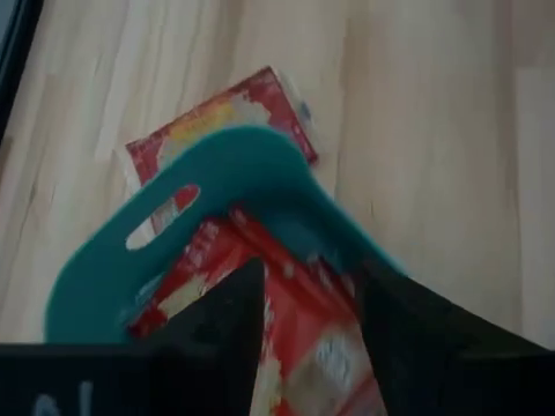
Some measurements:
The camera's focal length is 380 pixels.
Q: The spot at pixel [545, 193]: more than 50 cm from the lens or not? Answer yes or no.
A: no
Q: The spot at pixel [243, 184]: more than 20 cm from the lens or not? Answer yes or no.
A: yes
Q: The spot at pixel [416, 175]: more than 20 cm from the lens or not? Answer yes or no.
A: yes
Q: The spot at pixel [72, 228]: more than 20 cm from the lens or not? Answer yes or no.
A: yes
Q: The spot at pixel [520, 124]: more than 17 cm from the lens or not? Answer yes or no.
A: yes
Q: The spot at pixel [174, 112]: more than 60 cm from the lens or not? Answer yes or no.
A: no
